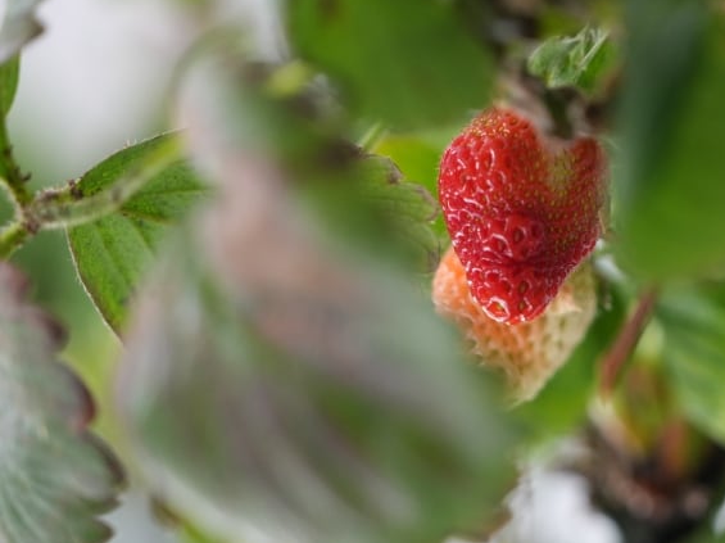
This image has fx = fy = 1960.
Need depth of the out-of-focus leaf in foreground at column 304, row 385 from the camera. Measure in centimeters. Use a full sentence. The z-distance from the camera to the out-of-focus leaf in foreground at column 304, row 385 is 23.7 cm.
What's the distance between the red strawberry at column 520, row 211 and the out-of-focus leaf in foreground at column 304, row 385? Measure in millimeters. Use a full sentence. Between the red strawberry at column 520, row 211 and the out-of-focus leaf in foreground at column 304, row 385, the distance is 122 mm.
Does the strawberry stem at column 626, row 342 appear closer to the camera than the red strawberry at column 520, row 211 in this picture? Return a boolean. false
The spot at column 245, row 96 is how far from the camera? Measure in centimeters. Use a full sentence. The estimated depth of the spot at column 245, row 96 from the camera is 23.6 cm.
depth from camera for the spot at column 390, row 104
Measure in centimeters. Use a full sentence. Measured from the camera, the spot at column 390, row 104 is 24.3 cm away.
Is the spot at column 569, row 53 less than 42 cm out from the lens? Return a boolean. true
